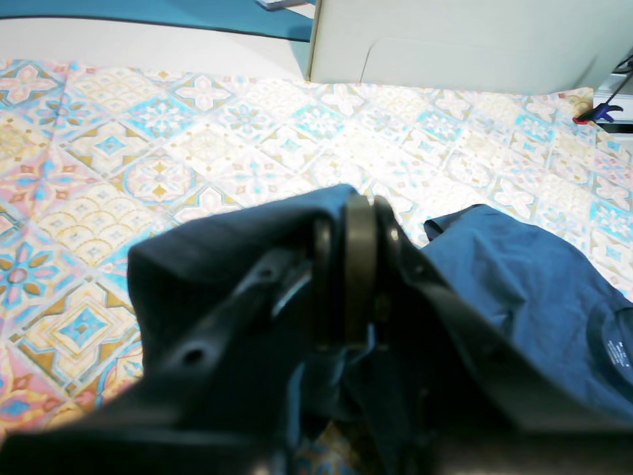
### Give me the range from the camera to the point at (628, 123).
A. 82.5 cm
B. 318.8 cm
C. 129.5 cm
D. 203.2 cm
A

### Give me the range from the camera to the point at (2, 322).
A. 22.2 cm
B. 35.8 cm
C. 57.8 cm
B

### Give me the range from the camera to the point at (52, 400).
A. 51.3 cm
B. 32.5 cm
B

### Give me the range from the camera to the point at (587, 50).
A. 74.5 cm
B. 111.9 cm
A

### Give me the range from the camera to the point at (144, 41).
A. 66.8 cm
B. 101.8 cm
A

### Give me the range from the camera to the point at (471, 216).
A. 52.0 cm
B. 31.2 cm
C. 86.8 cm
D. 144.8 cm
A

